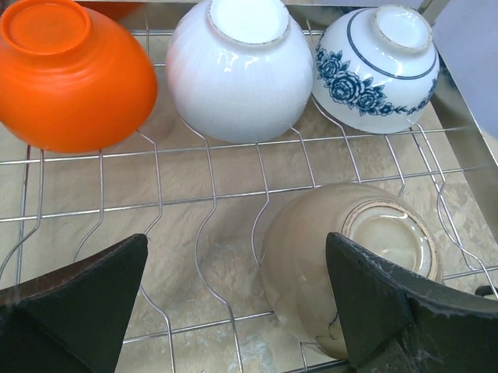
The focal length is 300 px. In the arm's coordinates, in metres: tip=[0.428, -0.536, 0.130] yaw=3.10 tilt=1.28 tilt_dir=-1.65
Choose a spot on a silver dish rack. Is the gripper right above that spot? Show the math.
Silver dish rack: at (152, 22)
Going straight down, the gripper lands at: (223, 275)
Error right in the picture ≈ -0.073 m
Error up in the picture ≈ 0.199 m
Picture right, in the arm's axes = (cos(yaw), sin(yaw)) = (cos(3.10), sin(3.10)) = (-0.999, 0.042)
Picture up, in the arm's axes = (-sin(yaw), cos(yaw)) = (-0.042, -0.999)
Move = error right × picture right + error up × picture up = -0.073 × (-0.999, 0.042) + 0.199 × (-0.042, -0.999) = (0.065, -0.202) m
Target = tip + move = (0.428, -0.536) + (0.065, -0.202) = (0.493, -0.738) m
Distance to move = √(0.065² + (-0.202)²) = 0.212 m
Lined up (within 0.02 m)? 0.212 ≥ 0.02, so no
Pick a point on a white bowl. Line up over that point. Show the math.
White bowl: at (239, 58)
Going straight down, the gripper lands at: (223, 275)
Error right in the picture ≈ -0.002 m
Error up in the picture ≈ 0.114 m
Picture right, in the arm's axes = (cos(yaw), sin(yaw)) = (cos(3.10), sin(3.10)) = (-0.999, 0.042)
Picture up, in the arm's axes = (-sin(yaw), cos(yaw)) = (-0.042, -0.999)
Move = error right × picture right + error up × picture up = -0.002 × (-0.999, 0.042) + 0.114 × (-0.042, -0.999) = (-0.003, -0.114) m
Target = tip + move = (0.428, -0.536) + (-0.003, -0.114) = (0.425, -0.650) m
Distance to move = √((-0.003)² + (-0.114)²) = 0.114 m
Lined up to begin with (within 0.02 m)? 0.114 ≥ 0.02, so no
